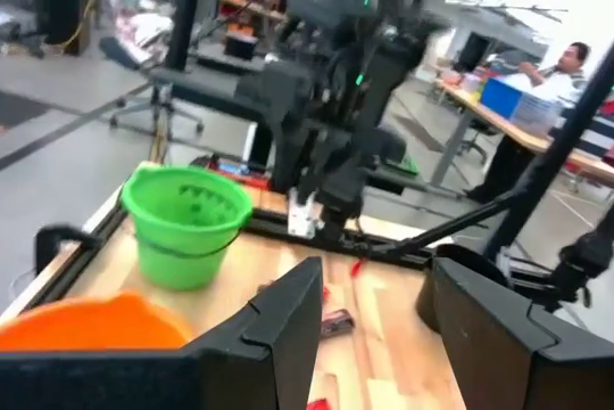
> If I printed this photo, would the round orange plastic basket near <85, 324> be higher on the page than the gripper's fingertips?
No.
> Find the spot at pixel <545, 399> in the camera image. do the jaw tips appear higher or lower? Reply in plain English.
In the camera image, the jaw tips appear higher than the spot at pixel <545, 399>.
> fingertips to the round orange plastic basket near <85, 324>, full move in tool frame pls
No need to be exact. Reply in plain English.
The hand-frame displacement from the fingertips to the round orange plastic basket near <85, 324> is 24 centimeters left, 15 centimeters down and 17 centimeters forward.
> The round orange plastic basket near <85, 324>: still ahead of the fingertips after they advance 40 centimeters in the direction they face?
No
